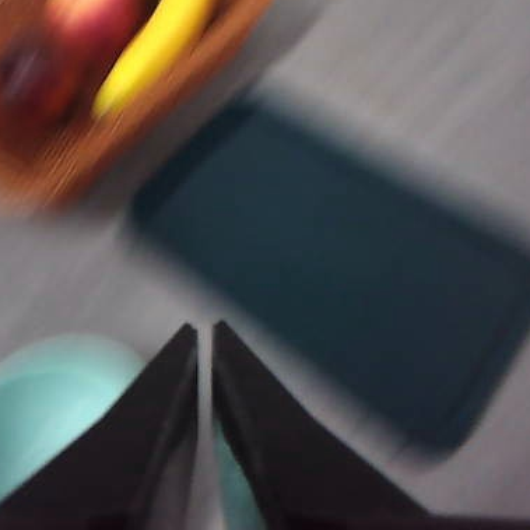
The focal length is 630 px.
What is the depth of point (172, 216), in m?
0.462
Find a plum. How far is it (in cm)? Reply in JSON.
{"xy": [32, 74], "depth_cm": 47.1}
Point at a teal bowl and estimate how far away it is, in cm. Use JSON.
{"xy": [24, 432], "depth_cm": 36.1}
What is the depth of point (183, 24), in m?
0.507
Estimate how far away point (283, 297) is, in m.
0.415
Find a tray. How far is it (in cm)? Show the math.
Position in the image: (344, 265)
Edges: (162, 166), (509, 367)
Apparent size = √((509 - 162)² + (367 - 166)²) = 401 px
Physical size ≈ 27.0 cm
Depth = focal length · physical size / apparent size = 630 · 27.0 / 401 = 42.4 cm
